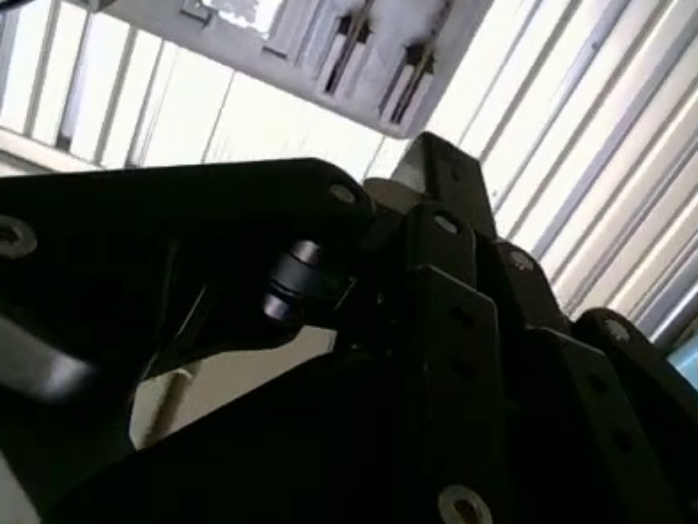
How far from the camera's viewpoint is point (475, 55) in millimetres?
351

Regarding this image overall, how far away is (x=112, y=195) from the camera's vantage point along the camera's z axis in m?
0.09

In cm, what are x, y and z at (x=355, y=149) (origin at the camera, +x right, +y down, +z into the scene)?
(0.4, -6.3, 38.8)

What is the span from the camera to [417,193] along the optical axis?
13.9 centimetres

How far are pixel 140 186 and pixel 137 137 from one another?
0.32 metres

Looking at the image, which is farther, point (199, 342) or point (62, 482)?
point (199, 342)

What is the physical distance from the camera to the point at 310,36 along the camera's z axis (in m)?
0.34

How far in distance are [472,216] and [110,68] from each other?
297 millimetres

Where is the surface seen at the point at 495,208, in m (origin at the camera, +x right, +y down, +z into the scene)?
(0.086, -0.032, 0.403)

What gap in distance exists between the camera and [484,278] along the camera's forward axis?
0.12 metres

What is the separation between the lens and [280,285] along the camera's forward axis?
0.351ft

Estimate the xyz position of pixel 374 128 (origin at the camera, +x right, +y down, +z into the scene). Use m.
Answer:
(0.014, -0.071, 0.370)

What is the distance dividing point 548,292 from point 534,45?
26.0 cm

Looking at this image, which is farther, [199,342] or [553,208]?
[553,208]

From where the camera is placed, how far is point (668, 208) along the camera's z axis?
39.0 centimetres

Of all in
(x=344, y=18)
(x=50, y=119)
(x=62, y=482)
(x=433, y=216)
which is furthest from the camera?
(x=50, y=119)

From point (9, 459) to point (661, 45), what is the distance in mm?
354

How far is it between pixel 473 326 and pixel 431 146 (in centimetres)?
7.1

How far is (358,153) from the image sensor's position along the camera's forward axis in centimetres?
38.9

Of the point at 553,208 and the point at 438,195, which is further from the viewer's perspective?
the point at 553,208

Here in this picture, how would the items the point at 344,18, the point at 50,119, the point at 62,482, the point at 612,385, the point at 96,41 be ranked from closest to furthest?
the point at 62,482 → the point at 612,385 → the point at 344,18 → the point at 96,41 → the point at 50,119

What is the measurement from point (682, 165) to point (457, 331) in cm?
34.0

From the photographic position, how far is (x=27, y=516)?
0.218ft
